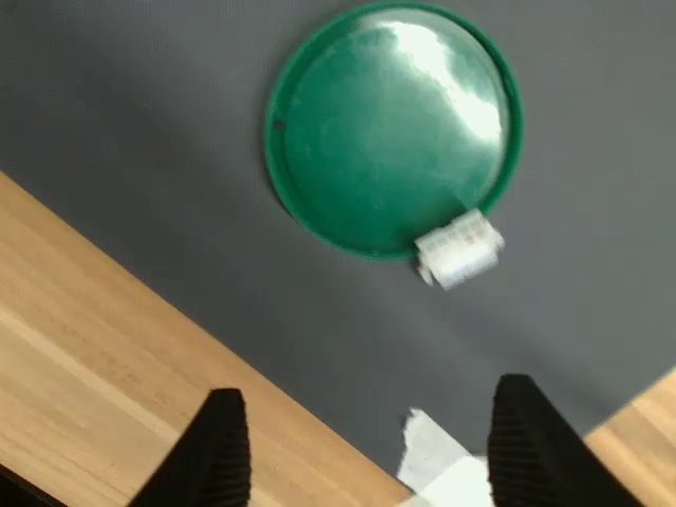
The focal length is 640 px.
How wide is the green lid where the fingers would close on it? Approximately 86 millimeters.
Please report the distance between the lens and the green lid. I'd estimate 214 millimeters.
